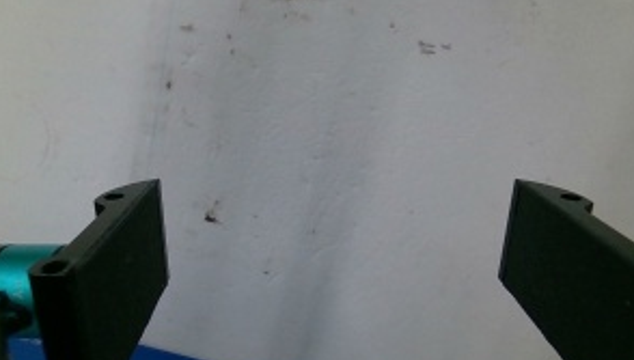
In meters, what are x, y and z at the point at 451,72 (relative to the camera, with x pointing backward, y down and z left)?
(-0.243, -0.054, -0.068)

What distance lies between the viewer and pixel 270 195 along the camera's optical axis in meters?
0.252

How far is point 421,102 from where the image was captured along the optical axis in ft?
0.803

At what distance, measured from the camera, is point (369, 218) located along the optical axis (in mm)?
249

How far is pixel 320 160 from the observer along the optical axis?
24.9 cm

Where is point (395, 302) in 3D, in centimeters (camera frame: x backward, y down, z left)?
(-25.1, 6.6, -4.2)

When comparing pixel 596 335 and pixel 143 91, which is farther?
pixel 143 91

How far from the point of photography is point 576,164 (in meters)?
0.242

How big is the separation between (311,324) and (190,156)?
0.372ft

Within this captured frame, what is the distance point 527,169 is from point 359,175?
8.5 centimetres

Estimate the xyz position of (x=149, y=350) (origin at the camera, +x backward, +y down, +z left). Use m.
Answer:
(-0.257, 0.097, 0.095)

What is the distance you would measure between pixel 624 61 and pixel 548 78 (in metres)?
0.036

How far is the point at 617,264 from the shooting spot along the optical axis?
7.6 centimetres

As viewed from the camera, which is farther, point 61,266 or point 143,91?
point 143,91

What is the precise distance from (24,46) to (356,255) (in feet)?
0.715

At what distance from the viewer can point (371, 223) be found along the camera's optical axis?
24.9 cm

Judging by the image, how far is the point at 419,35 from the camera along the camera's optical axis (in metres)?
0.243

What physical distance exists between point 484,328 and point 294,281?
10.4 centimetres

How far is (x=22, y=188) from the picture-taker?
0.260m

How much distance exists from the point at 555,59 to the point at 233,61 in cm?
16.3

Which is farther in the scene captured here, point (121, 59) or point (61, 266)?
point (121, 59)
